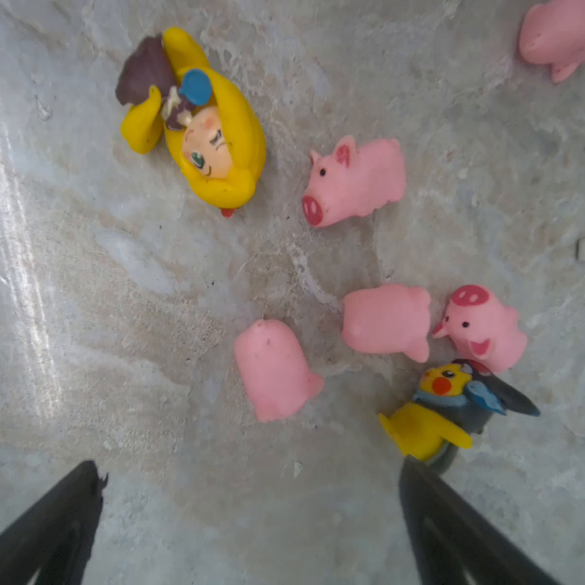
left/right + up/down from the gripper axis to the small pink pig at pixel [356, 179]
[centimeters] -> 3.9 centimeters to the right, 6.7 centimeters up.
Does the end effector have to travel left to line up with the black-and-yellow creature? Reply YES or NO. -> NO.
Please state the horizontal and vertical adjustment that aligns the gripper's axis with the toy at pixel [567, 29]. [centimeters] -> 14.4 centimeters to the right, 12.2 centimeters up.
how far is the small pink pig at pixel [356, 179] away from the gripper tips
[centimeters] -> About 10.7 centimeters.
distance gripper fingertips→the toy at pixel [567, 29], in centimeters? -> About 22.7 centimeters.
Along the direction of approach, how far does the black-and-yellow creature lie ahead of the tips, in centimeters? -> About 5.8 centimeters.
